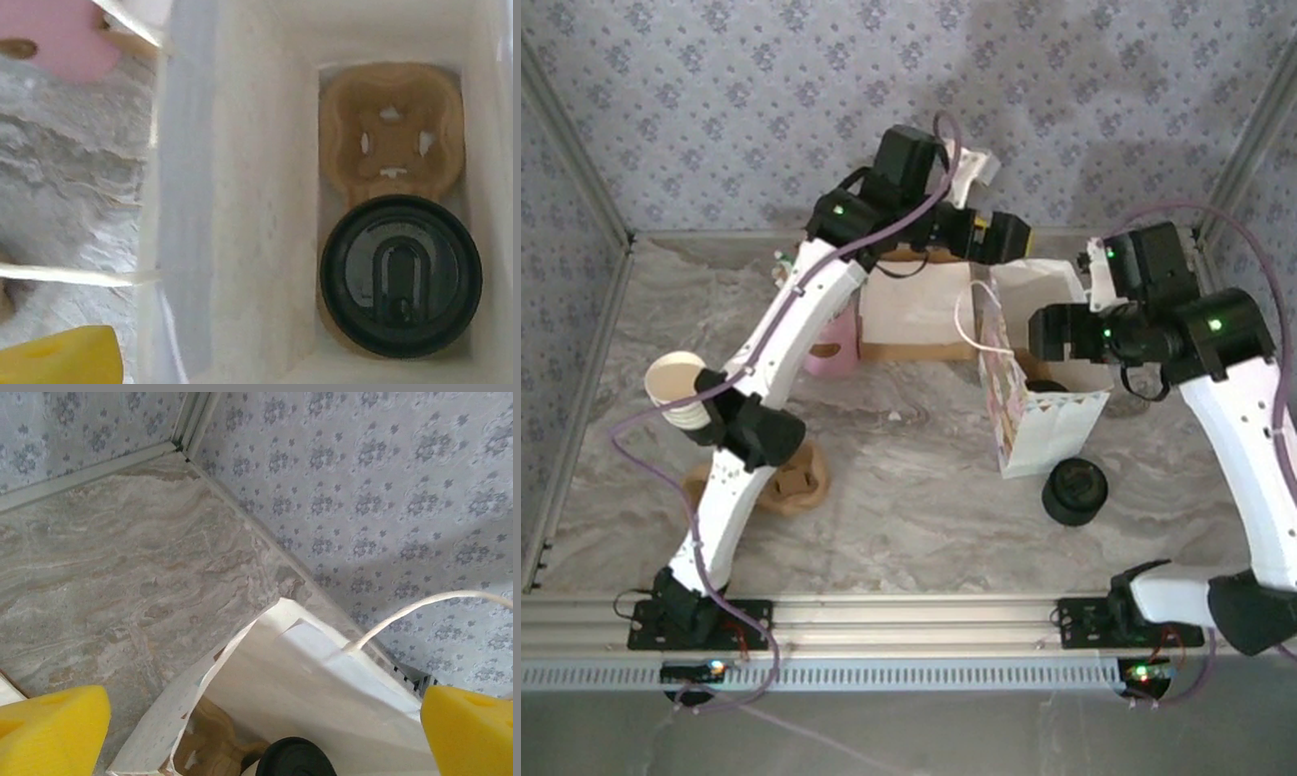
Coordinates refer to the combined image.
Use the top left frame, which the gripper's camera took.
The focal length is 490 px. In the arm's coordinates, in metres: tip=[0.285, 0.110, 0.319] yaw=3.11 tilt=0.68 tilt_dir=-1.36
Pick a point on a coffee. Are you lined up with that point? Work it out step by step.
Coffee: at (399, 277)
Going straight down, the gripper lands at: (390, 295)
Error right in the image ≈ 0.006 m
Error up in the image ≈ 0.009 m
Image right, in the arm's axes = (cos(yaw), sin(yaw)) = (cos(3.11), sin(3.11)) = (-1.000, 0.032)
Image up, in the arm's axes = (-sin(yaw), cos(yaw)) = (-0.032, -1.000)
Move = error right · image right + error up · image up = 0.006 · (-1.000, 0.032) + 0.009 · (-0.032, -1.000) = (-0.006, -0.009) m
New position = tip + move = (0.285, 0.110) + (-0.006, -0.009) = (0.279, 0.101) m
Length of the move = √((-0.006)² + (-0.009)²) = 0.011 m
Lined up (within 0.02 m)? 0.011 < 0.02, so yes
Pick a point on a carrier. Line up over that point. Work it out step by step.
Carrier: at (391, 129)
Going straight down, the gripper lands at: (390, 295)
Error right in the image ≈ -0.003 m
Error up in the image ≈ 0.127 m
Image right, in the arm's axes = (cos(yaw), sin(yaw)) = (cos(3.11), sin(3.11)) = (-1.000, 0.032)
Image up, in the arm's axes = (-sin(yaw), cos(yaw)) = (-0.032, -1.000)
Move = error right · image right + error up · image up = -0.003 · (-1.000, 0.032) + 0.127 · (-0.032, -1.000) = (-0.001, -0.127) m
New position = tip + move = (0.285, 0.110) + (-0.001, -0.127) = (0.284, -0.017) m
Length of the move = √((-0.001)² + (-0.127)²) = 0.127 m
Lined up already (within 0.02 m)? 0.127 ≥ 0.02, so no
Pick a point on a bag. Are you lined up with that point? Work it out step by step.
Bag: at (223, 175)
Going straight down, the gripper lands at: (390, 295)
Error right in the image ≈ -0.063 m
Error up in the image ≈ 0.054 m
Image right, in the arm's axes = (cos(yaw), sin(yaw)) = (cos(3.11), sin(3.11)) = (-1.000, 0.032)
Image up, in the arm's axes = (-sin(yaw), cos(yaw)) = (-0.032, -1.000)
Move = error right · image right + error up · image up = -0.063 · (-1.000, 0.032) + 0.054 · (-0.032, -1.000) = (0.061, -0.056) m
New position = tip + move = (0.285, 0.110) + (0.061, -0.056) = (0.346, 0.054) m
Length of the move = √(0.061² + (-0.056)²) = 0.083 m
Lined up (within 0.02 m)? 0.083 ≥ 0.02, so no
